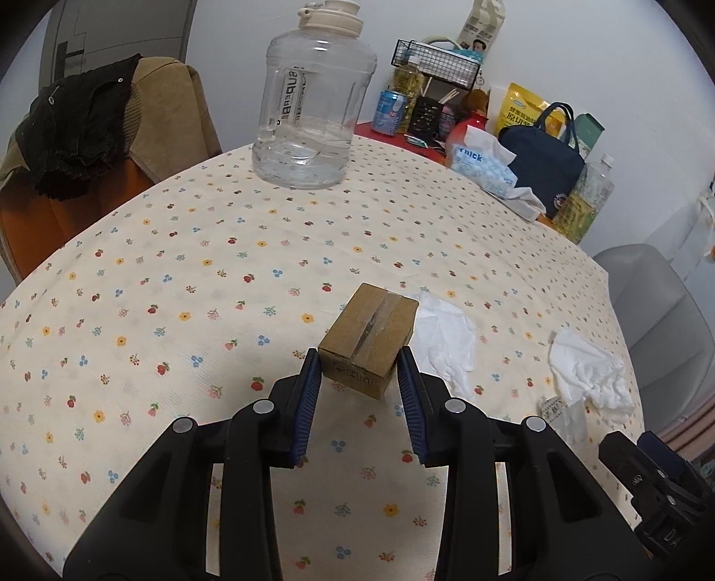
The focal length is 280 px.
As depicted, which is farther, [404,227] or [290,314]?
[404,227]

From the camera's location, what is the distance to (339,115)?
0.833 ft

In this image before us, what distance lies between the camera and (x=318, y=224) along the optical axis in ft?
0.817

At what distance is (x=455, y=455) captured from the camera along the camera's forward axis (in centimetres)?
6.0

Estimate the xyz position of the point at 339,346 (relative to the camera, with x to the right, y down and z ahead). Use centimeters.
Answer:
(-0.7, 2.5, 11.3)

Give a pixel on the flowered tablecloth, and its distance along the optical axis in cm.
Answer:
[224, 277], 17.7 cm

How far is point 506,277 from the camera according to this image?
10.82 inches

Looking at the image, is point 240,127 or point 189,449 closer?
point 189,449

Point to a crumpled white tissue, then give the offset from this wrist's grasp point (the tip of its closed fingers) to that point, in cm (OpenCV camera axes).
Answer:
(447, 335), offset (6.1, -0.2, 4.4)

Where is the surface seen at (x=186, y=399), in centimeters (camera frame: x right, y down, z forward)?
(-8.9, 5.9, 11.4)

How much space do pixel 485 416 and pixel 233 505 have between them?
7.1cm

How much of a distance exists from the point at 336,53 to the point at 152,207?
0.758 feet

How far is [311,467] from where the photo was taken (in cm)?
11.1

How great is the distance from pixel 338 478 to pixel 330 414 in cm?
3.6

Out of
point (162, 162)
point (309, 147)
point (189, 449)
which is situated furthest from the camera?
point (162, 162)

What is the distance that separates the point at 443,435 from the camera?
0.224ft

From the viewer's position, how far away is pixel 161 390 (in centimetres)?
11.2

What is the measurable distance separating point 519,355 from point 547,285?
16.0cm

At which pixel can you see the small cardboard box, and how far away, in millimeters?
(370, 340), 115 millimeters

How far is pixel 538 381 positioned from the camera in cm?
18.2
